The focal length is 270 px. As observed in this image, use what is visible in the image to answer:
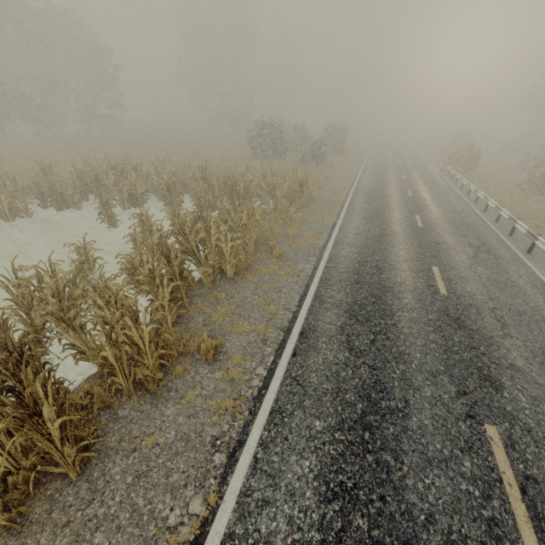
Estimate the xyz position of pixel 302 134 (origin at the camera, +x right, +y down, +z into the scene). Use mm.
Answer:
(3404, -15583, 30688)

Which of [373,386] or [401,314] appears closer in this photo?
[373,386]

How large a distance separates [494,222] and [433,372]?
1357 cm

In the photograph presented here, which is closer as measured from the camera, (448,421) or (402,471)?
(402,471)

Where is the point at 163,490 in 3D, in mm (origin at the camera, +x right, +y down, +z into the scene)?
(-1514, 3022, 3770)

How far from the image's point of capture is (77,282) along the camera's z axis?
24.0 feet

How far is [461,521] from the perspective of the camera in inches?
136

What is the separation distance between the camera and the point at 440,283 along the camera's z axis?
330 inches

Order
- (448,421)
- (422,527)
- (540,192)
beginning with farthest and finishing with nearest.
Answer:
(540,192), (448,421), (422,527)

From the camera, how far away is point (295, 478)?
150 inches

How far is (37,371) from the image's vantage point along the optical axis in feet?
13.7

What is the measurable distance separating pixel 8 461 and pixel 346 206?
49.7ft

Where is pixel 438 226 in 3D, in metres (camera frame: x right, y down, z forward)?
(7.85, -2.15, 12.84)

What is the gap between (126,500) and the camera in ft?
12.0

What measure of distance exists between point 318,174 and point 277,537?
2053cm

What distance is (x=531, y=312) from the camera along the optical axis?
7500mm

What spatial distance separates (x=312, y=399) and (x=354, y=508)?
62.6 inches

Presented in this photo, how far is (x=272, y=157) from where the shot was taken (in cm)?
2730

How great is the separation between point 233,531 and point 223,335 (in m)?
3.53

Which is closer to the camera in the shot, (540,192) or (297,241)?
(297,241)

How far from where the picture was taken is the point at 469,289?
8.25 m

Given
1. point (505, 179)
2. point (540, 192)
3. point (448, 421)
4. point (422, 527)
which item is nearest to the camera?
point (422, 527)
